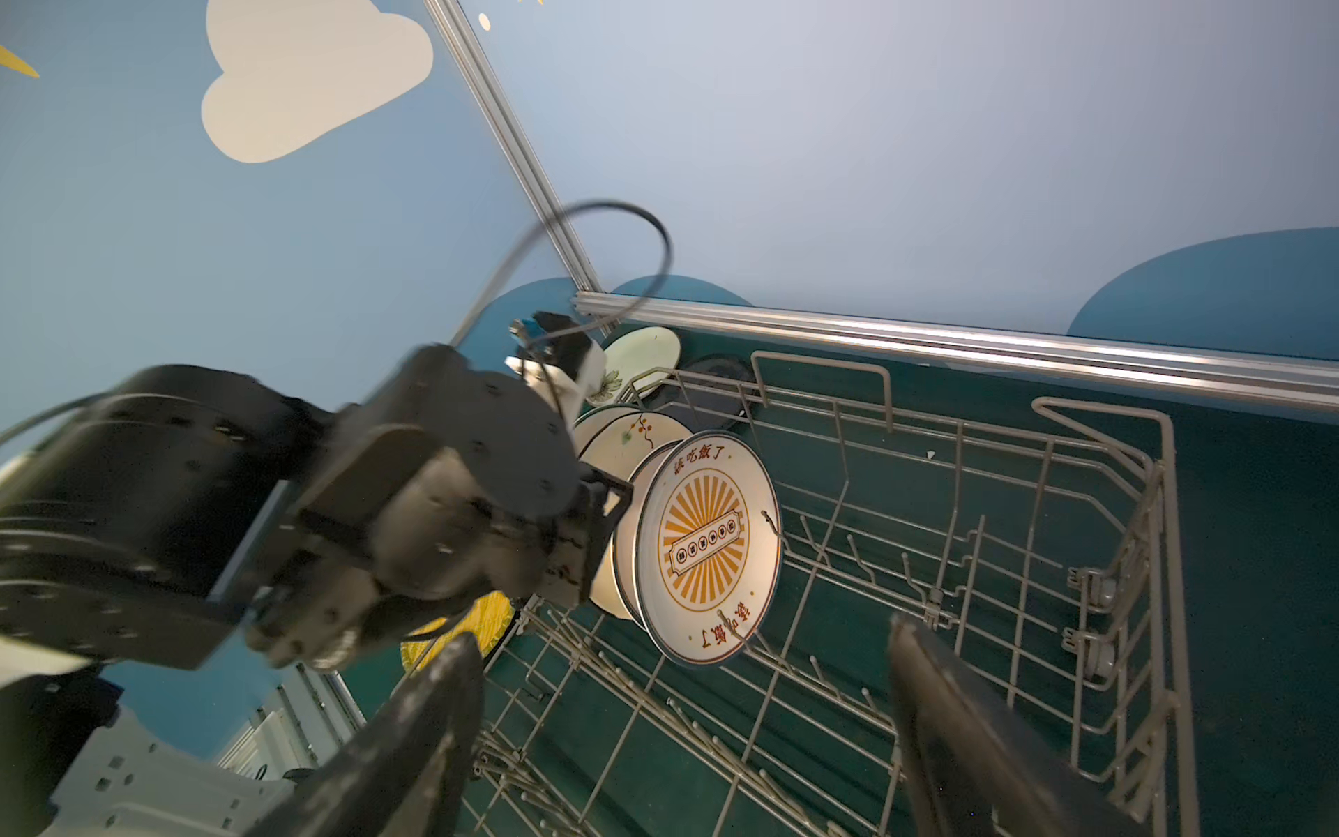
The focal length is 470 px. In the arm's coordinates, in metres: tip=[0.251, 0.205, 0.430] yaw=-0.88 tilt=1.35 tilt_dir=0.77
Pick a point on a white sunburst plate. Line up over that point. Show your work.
White sunburst plate: at (708, 524)
Spot straight below the gripper: below the image
Offset right in the image ≈ -0.061 m
Offset up in the image ≈ 0.224 m
Image right, in the arm's axes = (cos(yaw), sin(yaw)) = (cos(-0.88), sin(-0.88)) = (0.637, -0.771)
Image up, in the arm's axes = (-sin(yaw), cos(yaw)) = (0.771, 0.637)
Move = offset right * image right + offset up * image up = -0.061 * (0.637, -0.771) + 0.224 * (0.771, 0.637) = (0.134, 0.190) m
Target = tip + move = (0.251, 0.205) + (0.134, 0.190) = (0.385, 0.395) m
Length of the move = sqrt(0.134^2 + 0.190^2) = 0.232 m
Lined up already (within 0.02 m)? 0.232 >= 0.02, so no
